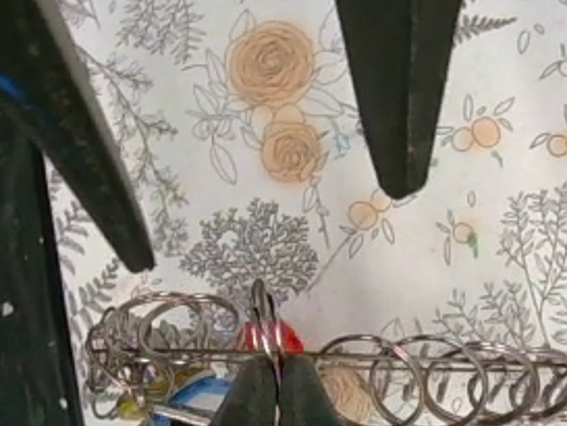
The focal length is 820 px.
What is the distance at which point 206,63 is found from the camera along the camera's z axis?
1.226 feet

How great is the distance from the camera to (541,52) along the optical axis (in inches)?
13.41

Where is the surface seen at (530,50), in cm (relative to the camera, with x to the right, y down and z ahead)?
(10.2, -6.7, 34.2)

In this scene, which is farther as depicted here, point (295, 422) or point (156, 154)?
point (156, 154)

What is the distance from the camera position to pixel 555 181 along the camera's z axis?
1.081 ft

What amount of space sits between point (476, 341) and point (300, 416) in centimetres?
22.9

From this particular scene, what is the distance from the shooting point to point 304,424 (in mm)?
106

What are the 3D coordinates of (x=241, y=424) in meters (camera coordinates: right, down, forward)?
(-0.005, 0.028, 0.106)

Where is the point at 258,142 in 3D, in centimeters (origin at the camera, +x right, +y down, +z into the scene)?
(-1.1, -3.0, 36.1)

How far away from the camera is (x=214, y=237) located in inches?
14.07

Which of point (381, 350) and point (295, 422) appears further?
point (381, 350)

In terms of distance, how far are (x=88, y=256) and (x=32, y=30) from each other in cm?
27.5

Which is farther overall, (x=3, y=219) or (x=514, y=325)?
(x=3, y=219)

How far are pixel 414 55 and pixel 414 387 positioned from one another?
222 mm

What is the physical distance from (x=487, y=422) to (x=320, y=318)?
7.9 centimetres

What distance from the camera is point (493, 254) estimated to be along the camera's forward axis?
330 mm

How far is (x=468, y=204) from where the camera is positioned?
1.101ft

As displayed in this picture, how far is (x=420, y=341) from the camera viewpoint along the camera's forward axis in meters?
0.327

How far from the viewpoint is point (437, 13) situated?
0.119 m

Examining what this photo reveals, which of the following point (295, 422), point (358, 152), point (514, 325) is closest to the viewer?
point (295, 422)

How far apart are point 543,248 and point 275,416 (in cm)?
23.8

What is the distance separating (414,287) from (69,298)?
15.4cm

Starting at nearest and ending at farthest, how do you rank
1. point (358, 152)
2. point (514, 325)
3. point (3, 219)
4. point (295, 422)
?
1. point (295, 422)
2. point (514, 325)
3. point (358, 152)
4. point (3, 219)
